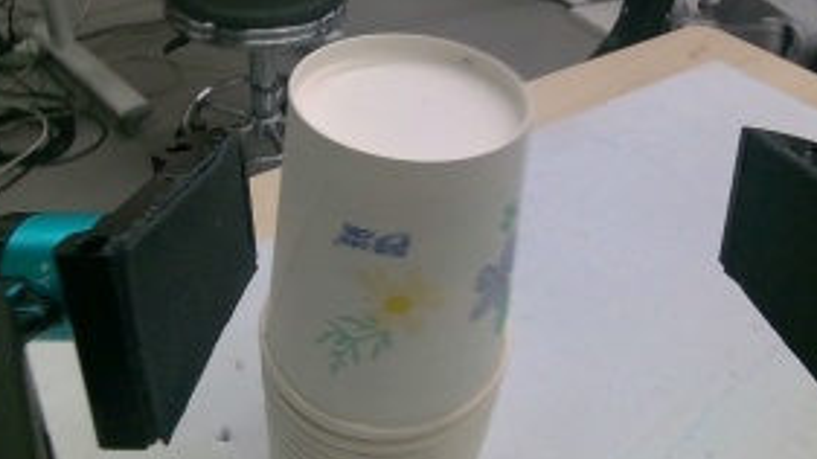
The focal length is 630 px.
Of the paper cup at [408, 108] and the yellow flower at [399, 294], the more compact one in real life is the yellow flower.
Toward the paper cup at [408, 108], the yellow flower at [399, 294] must move in the image in this vertical direction: up.
